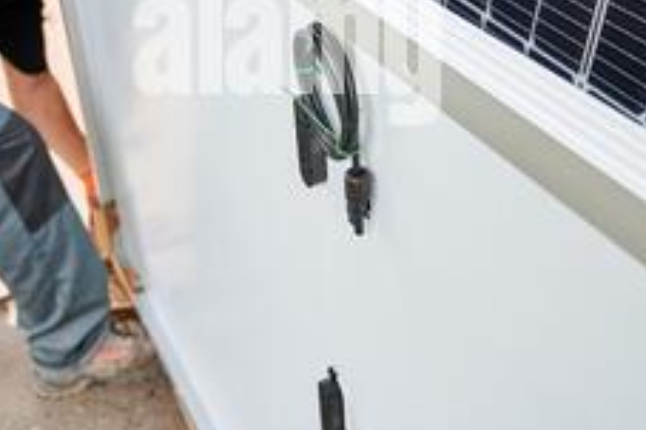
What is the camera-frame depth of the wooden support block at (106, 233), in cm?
271.6
